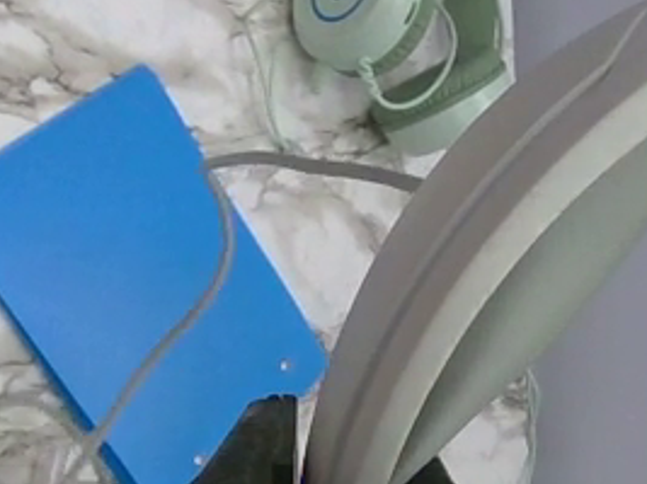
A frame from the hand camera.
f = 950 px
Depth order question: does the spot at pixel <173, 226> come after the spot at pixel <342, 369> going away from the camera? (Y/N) Y
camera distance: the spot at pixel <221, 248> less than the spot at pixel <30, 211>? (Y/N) N
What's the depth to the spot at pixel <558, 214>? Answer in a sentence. The camera is separated from the spot at pixel <558, 214> by 9.6 cm.
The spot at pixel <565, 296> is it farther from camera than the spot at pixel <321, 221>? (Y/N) N
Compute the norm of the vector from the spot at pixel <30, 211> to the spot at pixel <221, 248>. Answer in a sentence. The distance separating the spot at pixel <30, 211> and the spot at pixel <221, 248> is roughly 12.5 cm.
